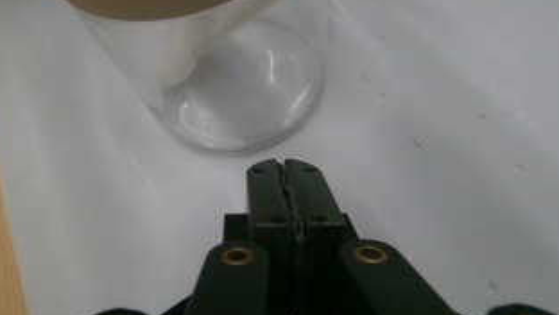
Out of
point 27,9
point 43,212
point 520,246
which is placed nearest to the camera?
point 520,246

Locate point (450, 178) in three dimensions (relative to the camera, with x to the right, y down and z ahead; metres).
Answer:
(0.061, 0.007, 0.145)

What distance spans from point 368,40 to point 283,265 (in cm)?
12.9

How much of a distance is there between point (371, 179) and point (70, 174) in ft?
0.413

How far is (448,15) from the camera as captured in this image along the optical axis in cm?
17.8

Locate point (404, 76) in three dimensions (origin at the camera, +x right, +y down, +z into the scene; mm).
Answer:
(51, -34, 167)

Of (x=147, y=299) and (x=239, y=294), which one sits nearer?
(x=239, y=294)

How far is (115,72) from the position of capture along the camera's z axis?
18.5 centimetres

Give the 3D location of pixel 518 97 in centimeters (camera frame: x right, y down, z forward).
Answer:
(9.1, -2.3, 15.6)

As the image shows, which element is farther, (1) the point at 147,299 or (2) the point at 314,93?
(2) the point at 314,93

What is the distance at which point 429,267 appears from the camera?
133 mm

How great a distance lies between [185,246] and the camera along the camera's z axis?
0.144 m

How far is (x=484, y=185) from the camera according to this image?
14.3 cm

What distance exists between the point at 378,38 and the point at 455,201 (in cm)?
7.9

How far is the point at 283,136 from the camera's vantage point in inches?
6.19

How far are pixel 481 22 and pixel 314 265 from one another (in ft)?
0.484

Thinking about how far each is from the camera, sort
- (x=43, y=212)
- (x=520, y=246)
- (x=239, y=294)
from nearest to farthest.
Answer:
(x=239, y=294) → (x=520, y=246) → (x=43, y=212)

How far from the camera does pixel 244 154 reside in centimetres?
15.8

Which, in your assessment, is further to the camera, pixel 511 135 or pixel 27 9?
pixel 27 9

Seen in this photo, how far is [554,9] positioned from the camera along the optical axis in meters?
0.173

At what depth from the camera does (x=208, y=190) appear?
0.153 meters

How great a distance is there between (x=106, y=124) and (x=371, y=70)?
4.72 inches

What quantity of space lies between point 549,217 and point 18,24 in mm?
262
